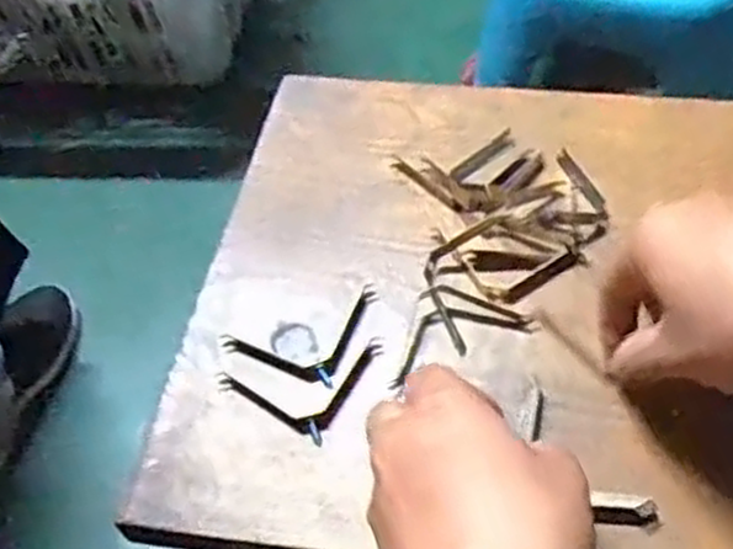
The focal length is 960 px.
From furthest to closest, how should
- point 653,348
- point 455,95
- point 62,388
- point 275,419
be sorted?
point 62,388, point 455,95, point 275,419, point 653,348

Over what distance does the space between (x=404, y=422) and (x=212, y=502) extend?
11.3cm

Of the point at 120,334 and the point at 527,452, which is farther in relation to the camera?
the point at 120,334

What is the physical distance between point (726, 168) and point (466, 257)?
0.149 meters

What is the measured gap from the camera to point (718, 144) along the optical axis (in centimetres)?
51.2

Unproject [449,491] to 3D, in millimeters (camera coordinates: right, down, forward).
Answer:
(28, 74, 328)

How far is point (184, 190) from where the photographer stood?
1.087 m

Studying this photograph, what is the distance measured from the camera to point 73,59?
111.9cm

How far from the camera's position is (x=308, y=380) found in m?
0.454

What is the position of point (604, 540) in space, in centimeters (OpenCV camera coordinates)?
(10.0, 11.2, 40.1)

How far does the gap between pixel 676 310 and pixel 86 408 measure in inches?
27.99

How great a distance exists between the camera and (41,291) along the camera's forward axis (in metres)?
0.948

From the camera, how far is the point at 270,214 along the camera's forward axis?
0.520m

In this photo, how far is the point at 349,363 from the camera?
0.459 m

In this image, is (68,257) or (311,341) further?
(68,257)

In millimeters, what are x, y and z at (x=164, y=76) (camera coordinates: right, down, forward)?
(-233, -229, 1127)

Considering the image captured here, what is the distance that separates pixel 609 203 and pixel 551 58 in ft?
1.878

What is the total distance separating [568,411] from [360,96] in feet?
0.786

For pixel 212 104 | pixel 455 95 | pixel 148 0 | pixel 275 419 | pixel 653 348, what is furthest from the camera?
pixel 212 104

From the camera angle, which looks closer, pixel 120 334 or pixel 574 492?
pixel 574 492

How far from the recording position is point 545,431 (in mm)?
431

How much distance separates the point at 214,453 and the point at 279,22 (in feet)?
2.958

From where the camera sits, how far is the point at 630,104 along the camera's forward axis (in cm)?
54.2
